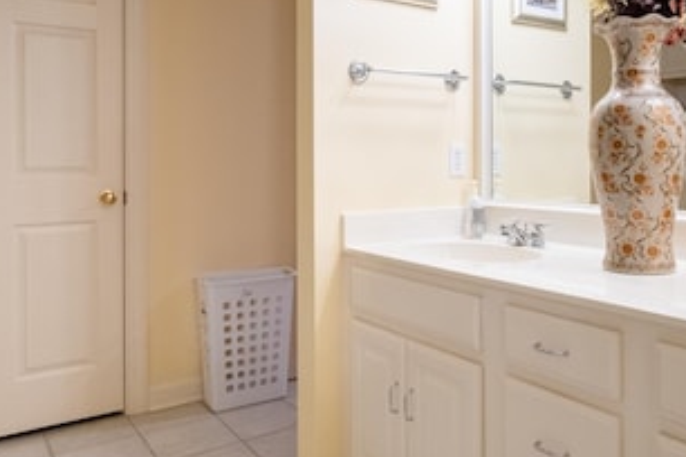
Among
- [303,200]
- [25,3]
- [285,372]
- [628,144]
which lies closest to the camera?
[628,144]

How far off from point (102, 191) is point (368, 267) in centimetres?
146

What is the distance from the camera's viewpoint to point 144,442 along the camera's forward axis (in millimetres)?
2665

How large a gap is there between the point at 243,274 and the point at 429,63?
147 cm

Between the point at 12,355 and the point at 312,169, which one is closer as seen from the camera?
the point at 312,169

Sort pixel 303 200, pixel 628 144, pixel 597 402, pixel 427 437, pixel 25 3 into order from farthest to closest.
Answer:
pixel 25 3, pixel 303 200, pixel 427 437, pixel 628 144, pixel 597 402

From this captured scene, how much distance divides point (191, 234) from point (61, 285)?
0.54 metres

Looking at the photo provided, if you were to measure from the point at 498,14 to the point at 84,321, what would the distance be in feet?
6.86

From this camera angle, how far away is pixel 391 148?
2.04 m

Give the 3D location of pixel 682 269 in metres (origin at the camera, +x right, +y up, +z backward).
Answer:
(0.82, -0.10, -1.45)

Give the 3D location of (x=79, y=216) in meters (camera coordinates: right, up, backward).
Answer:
(-1.07, 0.07, -2.77)

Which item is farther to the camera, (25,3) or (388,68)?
(25,3)

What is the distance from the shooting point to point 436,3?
206cm

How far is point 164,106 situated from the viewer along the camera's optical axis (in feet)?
9.42

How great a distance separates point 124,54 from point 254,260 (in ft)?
3.65

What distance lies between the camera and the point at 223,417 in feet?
9.43

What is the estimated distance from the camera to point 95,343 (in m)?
2.86

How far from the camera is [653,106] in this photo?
1.37 metres

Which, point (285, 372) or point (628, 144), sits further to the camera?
point (285, 372)

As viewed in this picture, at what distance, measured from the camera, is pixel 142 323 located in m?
2.91

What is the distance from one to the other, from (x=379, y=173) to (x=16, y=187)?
1.52m

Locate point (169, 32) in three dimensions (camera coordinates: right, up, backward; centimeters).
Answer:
(-76, 89, -283)

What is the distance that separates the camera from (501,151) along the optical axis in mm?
2176
